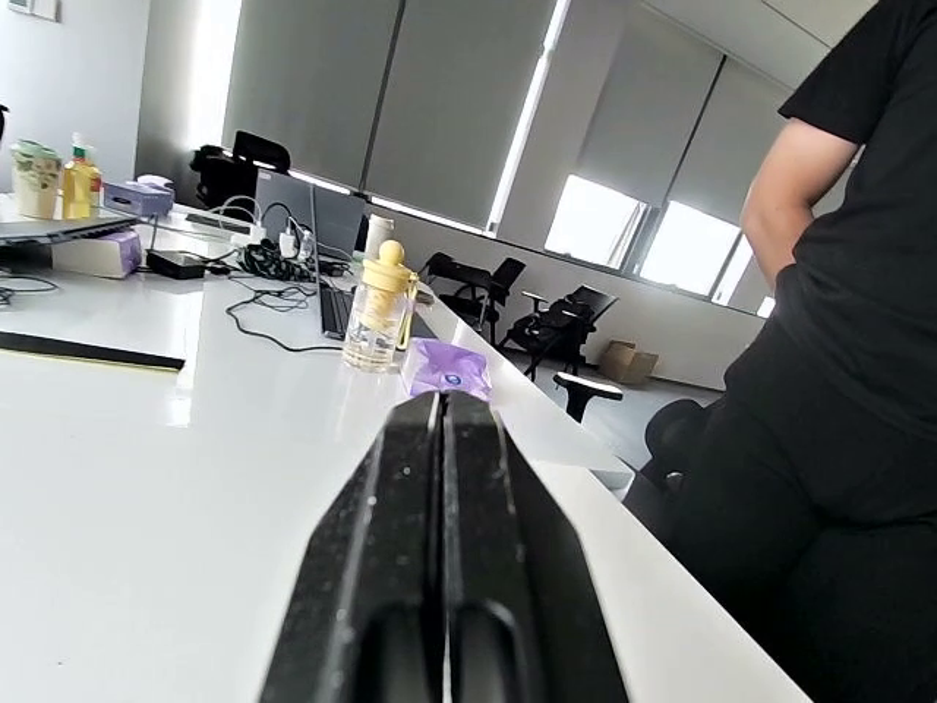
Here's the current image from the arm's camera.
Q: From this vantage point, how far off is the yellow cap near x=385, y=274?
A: 59.8 centimetres.
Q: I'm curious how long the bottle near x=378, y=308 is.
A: 18.1 centimetres.
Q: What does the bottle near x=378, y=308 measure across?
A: 7.3 centimetres.
